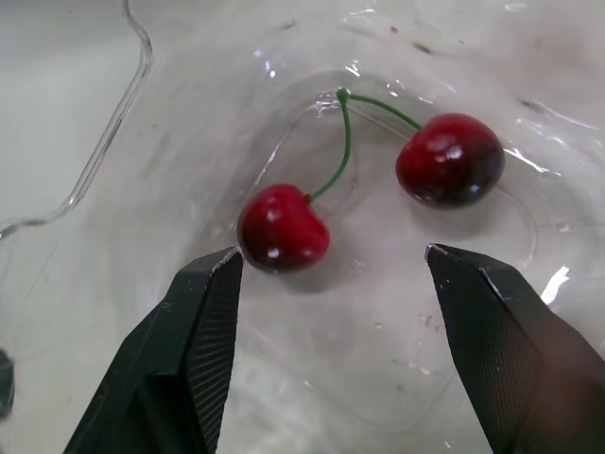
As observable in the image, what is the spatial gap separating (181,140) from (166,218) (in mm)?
32

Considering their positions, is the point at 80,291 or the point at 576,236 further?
the point at 80,291

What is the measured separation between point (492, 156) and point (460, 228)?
0.026 m

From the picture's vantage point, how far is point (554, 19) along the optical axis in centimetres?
12.0

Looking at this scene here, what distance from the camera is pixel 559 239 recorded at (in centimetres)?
12.1

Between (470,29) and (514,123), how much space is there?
3.6cm

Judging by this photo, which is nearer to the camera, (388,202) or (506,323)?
(506,323)

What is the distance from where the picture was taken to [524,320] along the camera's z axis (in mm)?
63

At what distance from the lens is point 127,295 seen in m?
0.156

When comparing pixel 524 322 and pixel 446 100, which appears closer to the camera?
pixel 524 322

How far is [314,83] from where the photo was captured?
0.456 ft

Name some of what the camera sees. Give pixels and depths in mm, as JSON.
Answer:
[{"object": "green stem", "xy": [346, 142], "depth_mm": 137}]

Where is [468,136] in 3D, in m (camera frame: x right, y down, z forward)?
(0.054, -0.030, 0.118)

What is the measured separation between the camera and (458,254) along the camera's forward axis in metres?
0.094

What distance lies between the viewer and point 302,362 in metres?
0.141

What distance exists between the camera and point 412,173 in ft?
0.413

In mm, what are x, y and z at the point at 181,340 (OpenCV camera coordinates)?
(-20, 19, 63)
